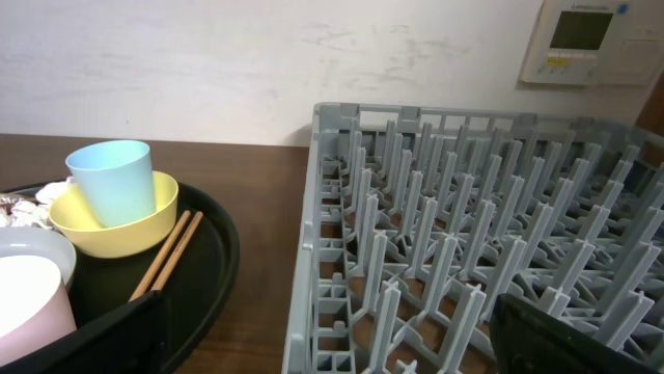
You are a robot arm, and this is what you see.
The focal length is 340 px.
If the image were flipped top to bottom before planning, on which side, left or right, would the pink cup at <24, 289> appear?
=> left
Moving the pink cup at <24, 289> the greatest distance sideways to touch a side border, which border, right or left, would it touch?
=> right
